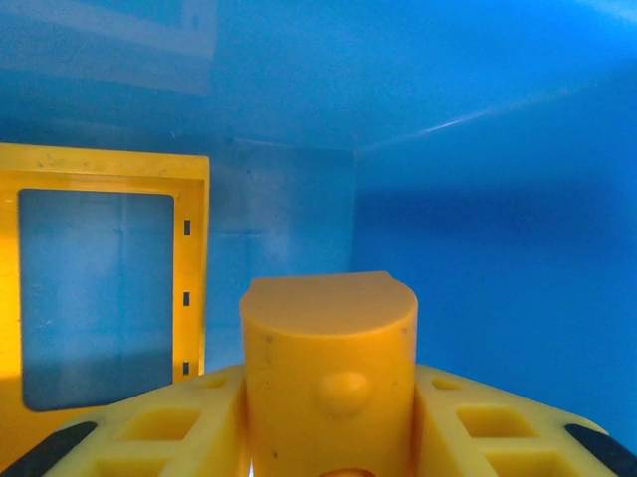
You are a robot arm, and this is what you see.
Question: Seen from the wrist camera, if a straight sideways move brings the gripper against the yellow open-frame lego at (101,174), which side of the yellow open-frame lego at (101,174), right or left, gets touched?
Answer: Right.

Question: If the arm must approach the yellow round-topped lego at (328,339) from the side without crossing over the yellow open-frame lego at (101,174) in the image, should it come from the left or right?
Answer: Right.

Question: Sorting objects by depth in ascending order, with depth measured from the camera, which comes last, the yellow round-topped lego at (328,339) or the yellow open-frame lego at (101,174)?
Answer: The yellow open-frame lego.

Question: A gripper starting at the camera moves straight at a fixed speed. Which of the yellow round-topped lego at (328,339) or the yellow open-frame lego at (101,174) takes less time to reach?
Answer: The yellow round-topped lego.

